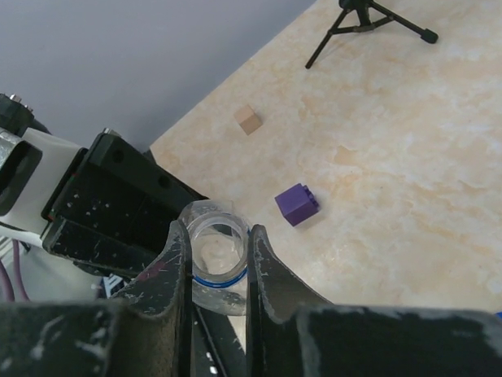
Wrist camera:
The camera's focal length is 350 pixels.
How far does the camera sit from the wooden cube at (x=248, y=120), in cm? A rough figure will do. 56 cm
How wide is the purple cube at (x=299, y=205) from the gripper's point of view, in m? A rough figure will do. 0.04 m
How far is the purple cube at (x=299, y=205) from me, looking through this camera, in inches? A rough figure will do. 17 in
